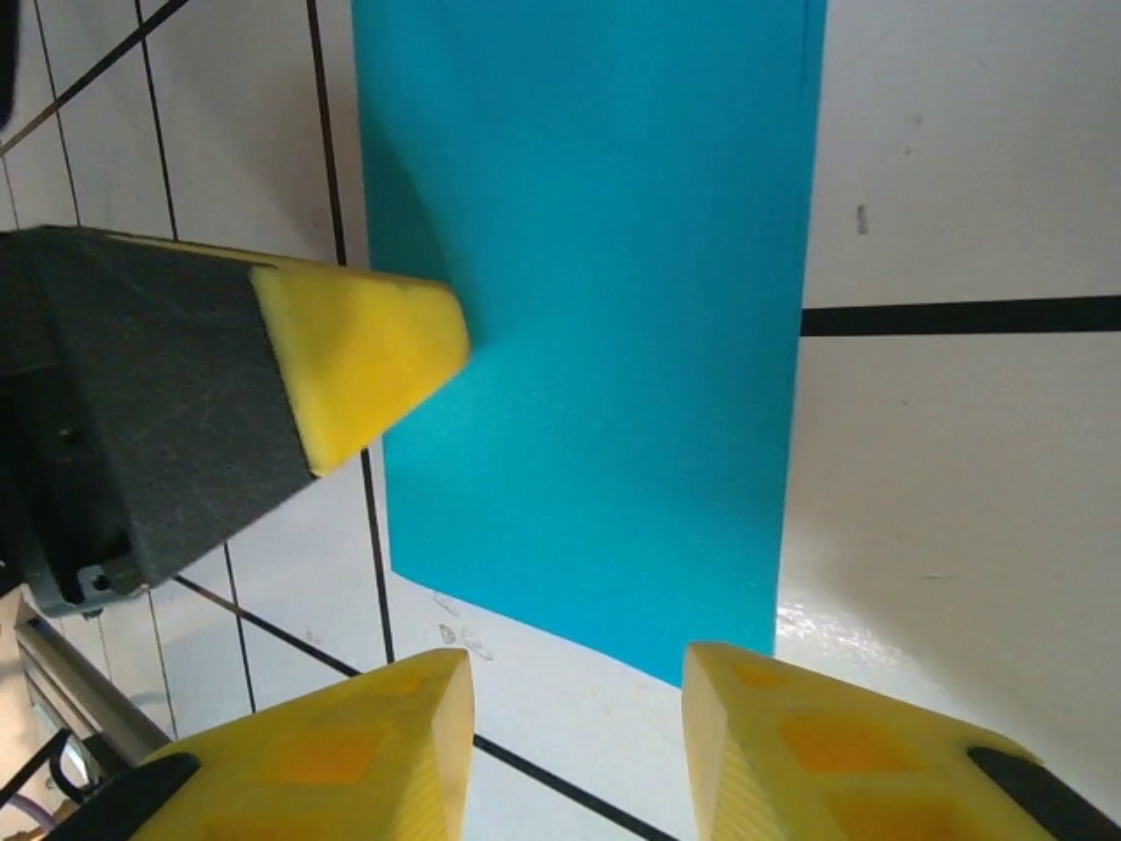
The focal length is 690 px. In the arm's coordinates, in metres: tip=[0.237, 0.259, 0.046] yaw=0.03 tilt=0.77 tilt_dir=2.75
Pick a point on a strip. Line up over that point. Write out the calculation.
Strip: pixel (1095, 314)
Spot straight below the gripper: (708, 600)
Gap right in the picture ≈ 0.049 m
Gap up in the picture ≈ 0.048 m
Picture right, in the arm's axes = (cos(yaw), sin(yaw)) = (cos(0.03), sin(0.03)) = (1.000, 0.030)
Picture up, in the arm's axes = (-sin(yaw), cos(yaw)) = (-0.030, 1.000)
Move = gap right × picture right + gap up × picture up = 0.049 × (1.000, 0.030) + 0.048 × (-0.030, 1.000) = (0.048, 0.049) m
Goal = tip + move = (0.237, 0.259) + (0.048, 0.049) = (0.285, 0.308) m
Distance to move = √(0.048² + 0.049²) = 0.069 m
Lined up before moving (within 0.02 m)? 0.069 ≥ 0.02, so no
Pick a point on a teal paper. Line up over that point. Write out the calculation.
Teal paper: pixel (592, 165)
Spot straight below the gripper: (708, 600)
Gap right in the picture ≈ -0.021 m
Gap up in the picture ≈ 0.074 m
Picture right, in the arm's axes = (cos(yaw), sin(yaw)) = (cos(0.03), sin(0.03)) = (1.000, 0.030)
Picture up, in the arm's axes = (-sin(yaw), cos(yaw)) = (-0.030, 1.000)
Move = gap right × picture right + gap up × picture up = -0.021 × (1.000, 0.030) + 0.074 × (-0.030, 1.000) = (-0.023, 0.073) m
Goal = tip + move = (0.237, 0.259) + (-0.023, 0.073) = (0.214, 0.332) m
Distance to move = √((-0.023)² + 0.073²) = 0.077 m
Lined up before moving (within 0.02 m)? 0.077 ≥ 0.02, so no
